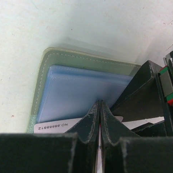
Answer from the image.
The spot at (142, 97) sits 13.1 cm from the camera.
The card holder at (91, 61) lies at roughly 13.5 cm from the camera.
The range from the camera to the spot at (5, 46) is 10.3 cm.
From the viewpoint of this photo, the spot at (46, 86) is 12.1 cm away.
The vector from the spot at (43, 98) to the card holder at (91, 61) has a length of 5.0 cm.
